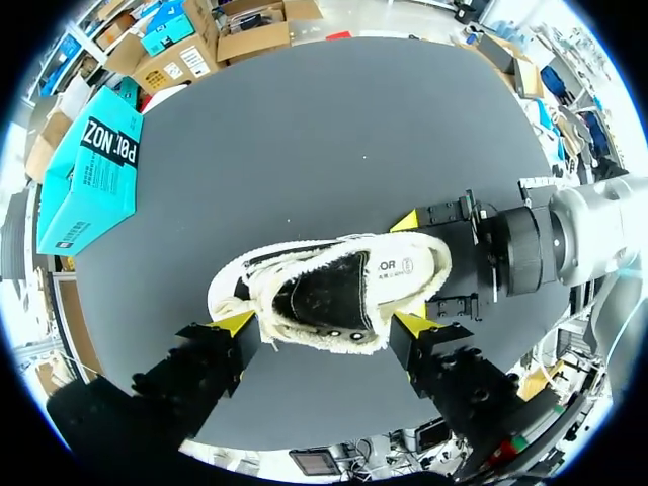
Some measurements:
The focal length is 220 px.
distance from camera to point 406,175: 250 millimeters.
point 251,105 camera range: 264 millimeters.
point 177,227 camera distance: 249 millimeters.
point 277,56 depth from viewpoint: 276 millimeters.
